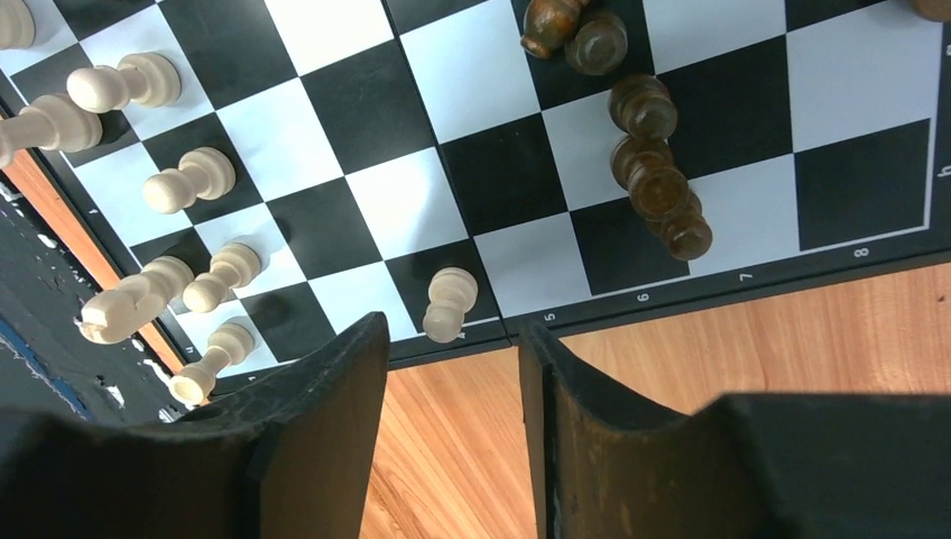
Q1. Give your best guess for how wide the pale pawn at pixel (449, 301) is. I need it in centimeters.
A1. 1.5

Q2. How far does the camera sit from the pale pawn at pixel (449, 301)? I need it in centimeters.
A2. 15.7

